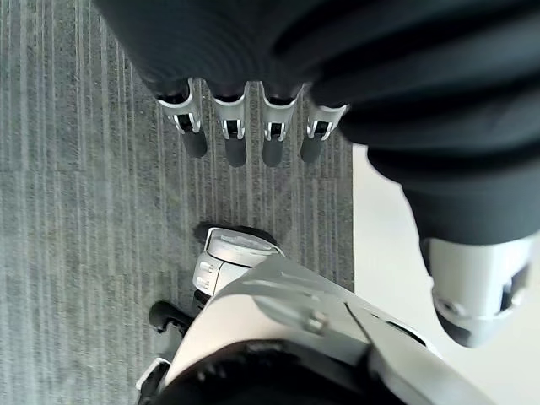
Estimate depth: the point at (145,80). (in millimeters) approx. 86 mm
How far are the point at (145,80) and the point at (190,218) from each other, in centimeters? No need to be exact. approx. 55 cm
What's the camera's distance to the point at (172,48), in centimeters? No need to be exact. approx. 7 cm
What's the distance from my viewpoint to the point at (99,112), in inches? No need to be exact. approx. 22 in
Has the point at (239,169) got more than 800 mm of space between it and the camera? no
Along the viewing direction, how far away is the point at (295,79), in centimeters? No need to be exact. approx. 7 cm
